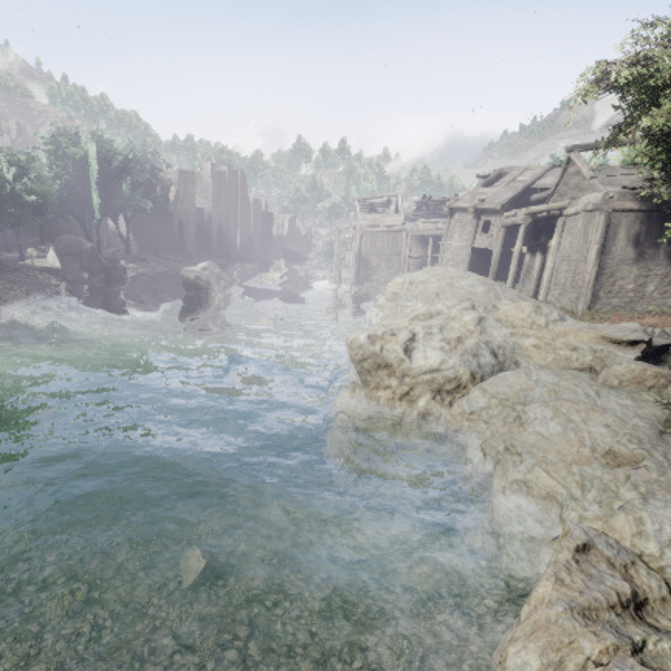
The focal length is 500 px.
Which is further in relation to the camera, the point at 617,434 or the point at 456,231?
the point at 456,231

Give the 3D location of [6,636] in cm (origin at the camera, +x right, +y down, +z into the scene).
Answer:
(-462, 422, 609)

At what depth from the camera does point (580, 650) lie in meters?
4.88

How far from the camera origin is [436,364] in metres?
13.6

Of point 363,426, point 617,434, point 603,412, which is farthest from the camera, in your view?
point 363,426

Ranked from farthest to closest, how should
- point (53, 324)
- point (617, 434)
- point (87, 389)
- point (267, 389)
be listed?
point (53, 324), point (267, 389), point (87, 389), point (617, 434)

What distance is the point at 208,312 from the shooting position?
33382mm

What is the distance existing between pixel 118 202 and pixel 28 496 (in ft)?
142

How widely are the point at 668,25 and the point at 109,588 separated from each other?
25.7 m

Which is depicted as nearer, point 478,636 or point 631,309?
point 478,636

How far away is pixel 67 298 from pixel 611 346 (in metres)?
30.0

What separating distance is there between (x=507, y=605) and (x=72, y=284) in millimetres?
37263

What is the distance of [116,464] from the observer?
1157cm

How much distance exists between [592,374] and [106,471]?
12.4 metres

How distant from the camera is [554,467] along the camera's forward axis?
31.3 feet

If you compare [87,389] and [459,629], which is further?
[87,389]

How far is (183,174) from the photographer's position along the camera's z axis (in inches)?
2507

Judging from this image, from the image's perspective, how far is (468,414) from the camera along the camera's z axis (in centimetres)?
1275

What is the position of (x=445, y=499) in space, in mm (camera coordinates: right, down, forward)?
(2530, 3878, 11495)

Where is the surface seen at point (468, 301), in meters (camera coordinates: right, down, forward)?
(4.52, -1.06, 18.01)

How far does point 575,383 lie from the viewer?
12138 mm

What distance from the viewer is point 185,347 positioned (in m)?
24.3

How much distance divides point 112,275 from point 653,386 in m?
37.0
